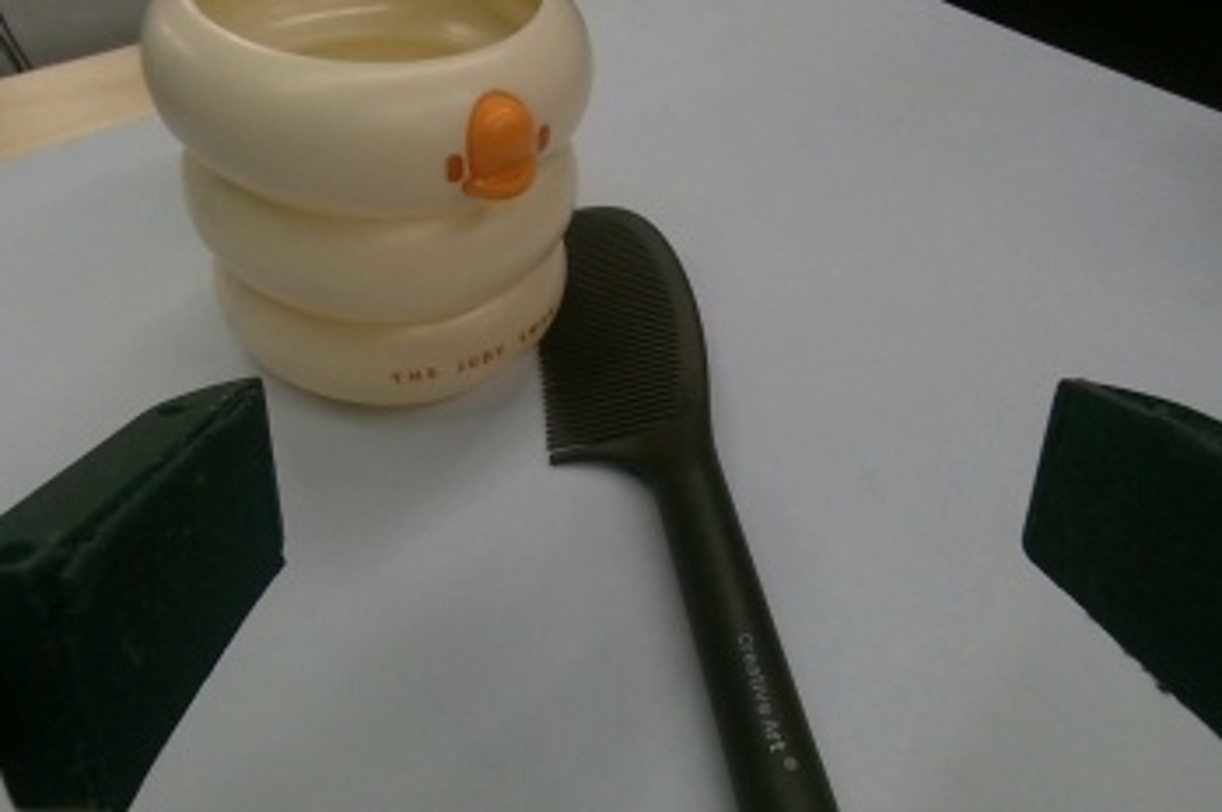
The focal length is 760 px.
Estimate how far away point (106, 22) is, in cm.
150.5
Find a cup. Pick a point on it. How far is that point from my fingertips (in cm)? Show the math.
Where the fingertips would meet: at (639, 435), depth: about 11.2 cm
Cup: at (372, 173), depth: about 15.3 cm
Ahead = object depth - fingertip depth = 15.3 - 11.2 = 4.1 cm
Right of the fingertips: about -5.0 cm
Down from the fingertips: about -5.1 cm
Total distance = sqrt(ahead^2 + right^2 + down^2) = sqrt(4.1^2 + (-5.0)^2 + (-5.1)^2) = 8.2 cm
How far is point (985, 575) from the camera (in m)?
0.197
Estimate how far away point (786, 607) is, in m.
0.186
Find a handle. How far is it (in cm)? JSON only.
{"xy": [730, 631], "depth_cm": 16.6}
